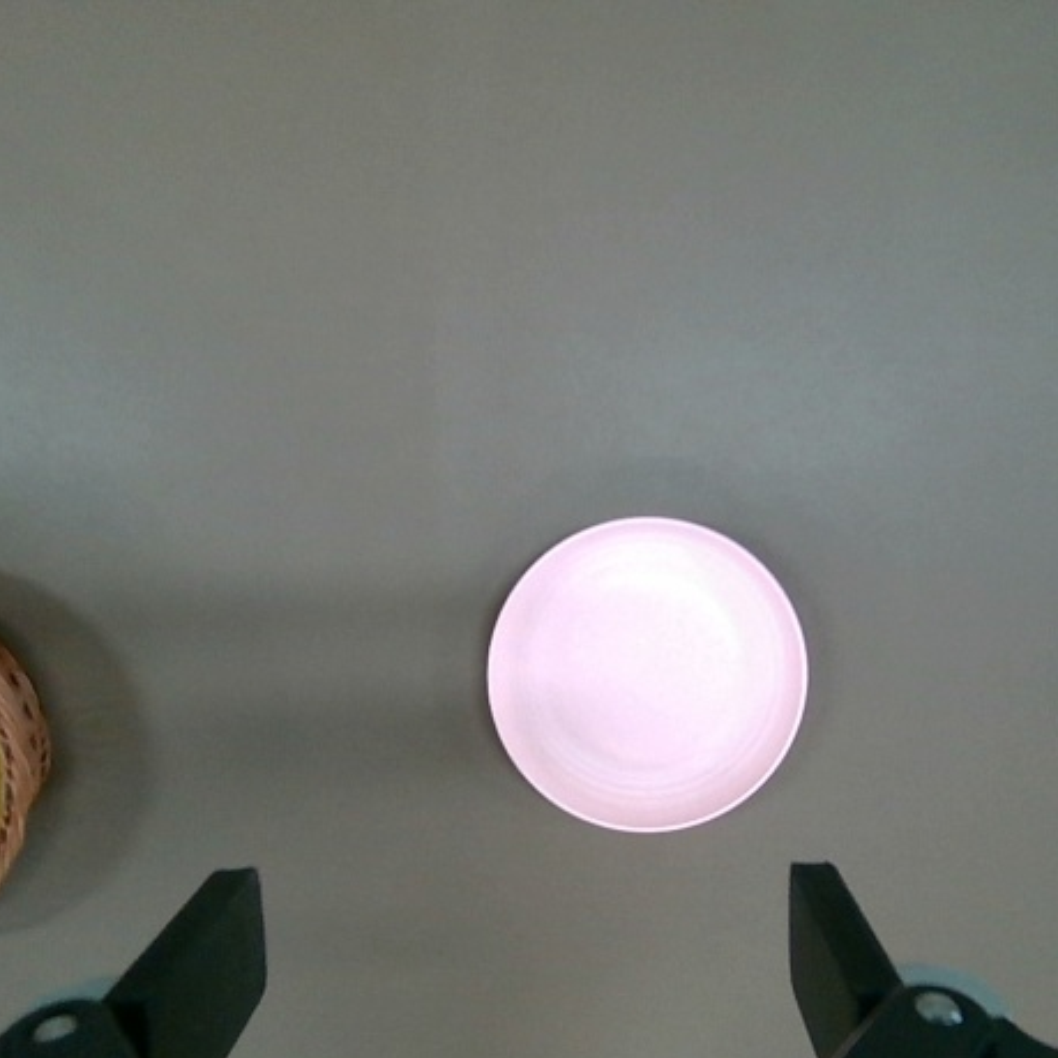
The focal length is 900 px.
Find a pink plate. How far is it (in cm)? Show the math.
Position in the image: (651, 646)
Edges: (489, 675), (805, 675)
Size in the image = 805 - 489 = 316 px
Physical size ≈ 19.7 cm
Distance = focal length × physical size / size in the image = 900 × 19.7 / 316 = 56.1 cm
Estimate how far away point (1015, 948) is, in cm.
58.6
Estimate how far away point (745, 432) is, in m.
0.56
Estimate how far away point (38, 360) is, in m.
0.57
